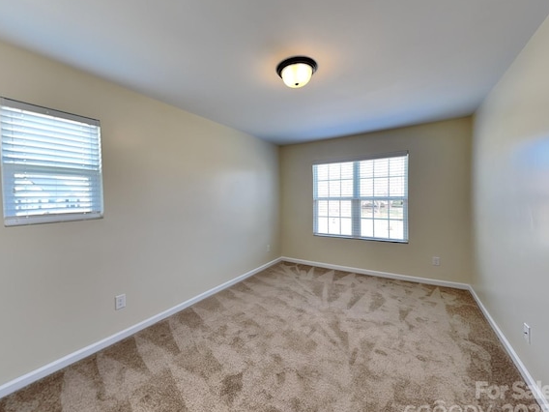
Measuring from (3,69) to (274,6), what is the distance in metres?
1.86

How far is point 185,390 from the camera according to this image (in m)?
1.87

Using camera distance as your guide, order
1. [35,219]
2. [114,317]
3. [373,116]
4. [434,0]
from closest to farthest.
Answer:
[434,0] < [35,219] < [114,317] < [373,116]

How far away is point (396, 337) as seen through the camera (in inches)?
98.6

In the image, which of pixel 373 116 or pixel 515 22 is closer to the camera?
pixel 515 22

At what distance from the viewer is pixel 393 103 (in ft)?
9.78

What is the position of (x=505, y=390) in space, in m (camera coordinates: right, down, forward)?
(1.55, 1.24, 1.90)

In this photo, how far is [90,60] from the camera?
6.62 feet

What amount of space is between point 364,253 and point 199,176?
8.88ft

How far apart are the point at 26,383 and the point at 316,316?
95.0 inches

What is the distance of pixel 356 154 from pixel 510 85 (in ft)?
6.90

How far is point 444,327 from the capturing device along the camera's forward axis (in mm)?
2657

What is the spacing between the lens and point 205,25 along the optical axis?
170 centimetres

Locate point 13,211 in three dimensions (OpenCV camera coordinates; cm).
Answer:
(-182, 4, 184)

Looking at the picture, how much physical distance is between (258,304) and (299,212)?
2.07 meters

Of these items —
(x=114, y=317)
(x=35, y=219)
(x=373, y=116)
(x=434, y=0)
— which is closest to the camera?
(x=434, y=0)

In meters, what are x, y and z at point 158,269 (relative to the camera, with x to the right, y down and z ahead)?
(-1.20, 0.65, 2.79)

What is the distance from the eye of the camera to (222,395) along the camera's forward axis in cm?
184

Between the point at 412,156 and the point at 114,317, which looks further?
the point at 412,156

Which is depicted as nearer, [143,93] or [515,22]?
[515,22]

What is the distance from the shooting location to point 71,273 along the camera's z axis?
2113 mm

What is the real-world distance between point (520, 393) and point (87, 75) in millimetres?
3945

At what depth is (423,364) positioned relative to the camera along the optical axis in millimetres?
2148
